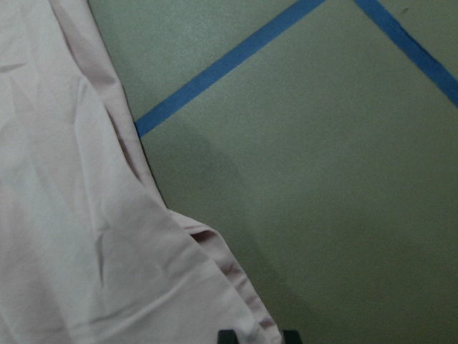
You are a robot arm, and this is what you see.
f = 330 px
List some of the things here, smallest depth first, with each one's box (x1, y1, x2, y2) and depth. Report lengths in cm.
- white cloth: [0, 0, 281, 344], 17.0 cm
- blue tape strip: [355, 0, 458, 107], 18.2 cm
- blue tape strip: [135, 0, 325, 137], 18.8 cm

